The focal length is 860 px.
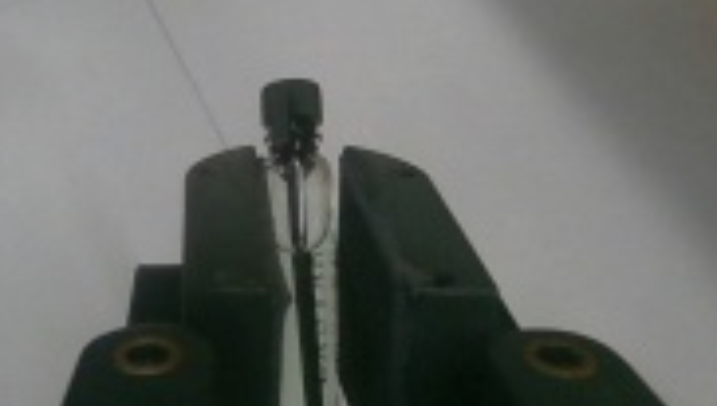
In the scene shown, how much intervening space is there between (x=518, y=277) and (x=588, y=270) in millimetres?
16

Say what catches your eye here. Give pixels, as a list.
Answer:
- small clear glass vial (297, 226)

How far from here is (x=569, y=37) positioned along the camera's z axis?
0.787 feet

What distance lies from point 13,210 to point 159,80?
0.052 meters

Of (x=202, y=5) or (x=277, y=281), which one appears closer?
(x=277, y=281)

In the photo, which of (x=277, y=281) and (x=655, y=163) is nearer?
(x=277, y=281)

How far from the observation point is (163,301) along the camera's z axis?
0.087 metres

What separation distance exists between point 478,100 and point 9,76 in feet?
0.406

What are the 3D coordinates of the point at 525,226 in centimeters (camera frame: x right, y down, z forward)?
(3.8, 0.5, 21.1)

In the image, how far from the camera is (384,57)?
0.759ft

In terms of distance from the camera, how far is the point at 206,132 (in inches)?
8.47

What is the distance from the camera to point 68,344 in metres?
0.185

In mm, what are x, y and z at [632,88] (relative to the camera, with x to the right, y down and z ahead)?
(69, -30, 233)

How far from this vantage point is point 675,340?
200 mm

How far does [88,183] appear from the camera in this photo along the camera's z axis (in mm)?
205

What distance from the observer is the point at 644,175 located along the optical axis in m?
0.220

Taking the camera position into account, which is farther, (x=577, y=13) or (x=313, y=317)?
(x=577, y=13)

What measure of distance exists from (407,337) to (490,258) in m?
0.131
